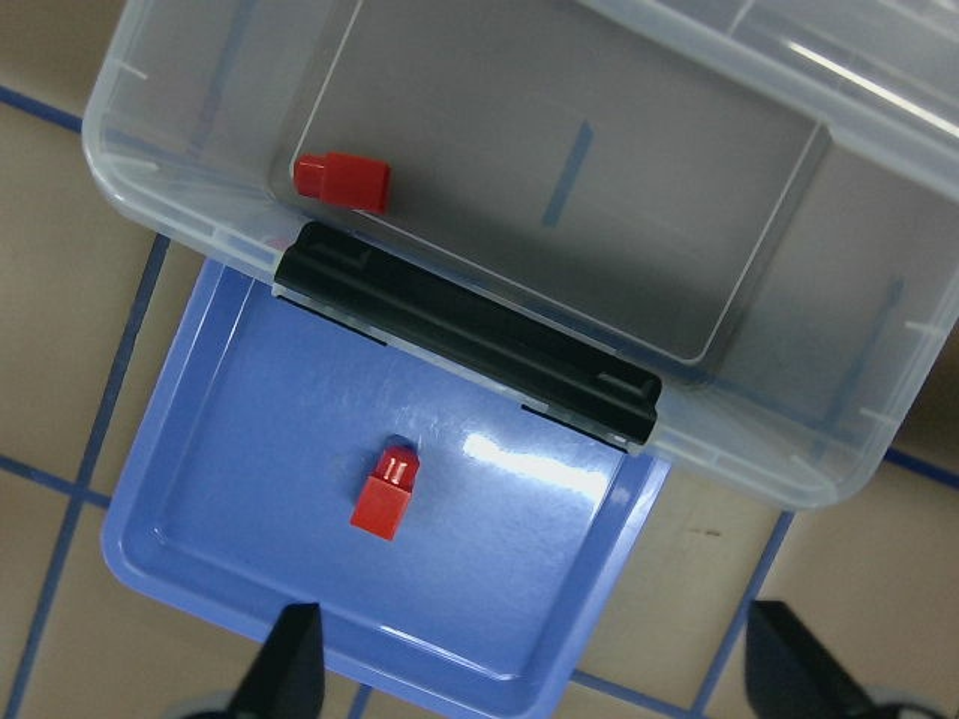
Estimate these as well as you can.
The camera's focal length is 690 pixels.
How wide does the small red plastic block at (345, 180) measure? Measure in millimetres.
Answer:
About 30 mm, judging by the image.
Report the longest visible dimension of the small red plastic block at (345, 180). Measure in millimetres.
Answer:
close to 59 mm
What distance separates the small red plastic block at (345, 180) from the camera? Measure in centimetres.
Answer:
About 42.6 cm.
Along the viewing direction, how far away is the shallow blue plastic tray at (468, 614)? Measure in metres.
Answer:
I'd say 0.503 m.
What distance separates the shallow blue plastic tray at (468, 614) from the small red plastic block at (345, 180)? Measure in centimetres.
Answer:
It comes to 31.4 cm.
